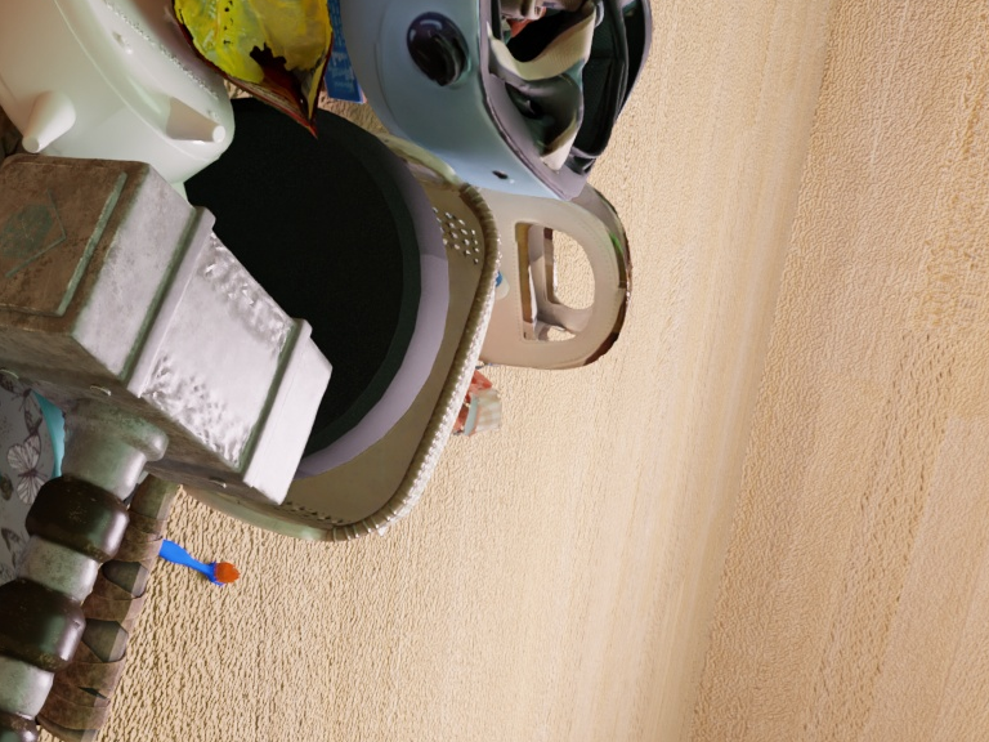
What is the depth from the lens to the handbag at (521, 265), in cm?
91.9
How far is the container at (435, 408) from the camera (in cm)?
75.7
